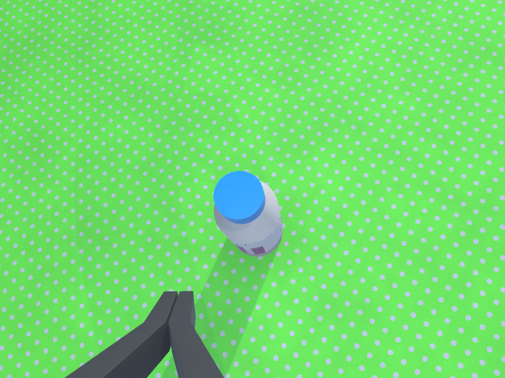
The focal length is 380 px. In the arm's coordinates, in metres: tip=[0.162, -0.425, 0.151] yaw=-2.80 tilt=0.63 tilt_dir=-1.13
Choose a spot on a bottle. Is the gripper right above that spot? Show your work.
Bottle: at (248, 213)
Where the gripper would land if lowered vertically: (251, 306)
Gap right in the image: about 0.012 m
Gap up in the image: about 0.051 m
Image right, in the arm's axes = (cos(yaw), sin(yaw)) = (cos(-2.80), sin(-2.80)) = (-0.942, -0.335)
Image up, in the arm's axes = (-sin(yaw), cos(yaw)) = (0.335, -0.942)
Move = gap right * image right + gap up * image up = 0.012 * (-0.942, -0.335) + 0.051 * (0.335, -0.942) = (0.006, -0.052) m
New position = tip + move = (0.162, -0.425) + (0.006, -0.052) = (0.168, -0.477) m
Distance to move = sqrt(0.006^2 + (-0.052)^2) = 0.052 m
Lined up (within 0.02 m)? 0.052 >= 0.02, so no
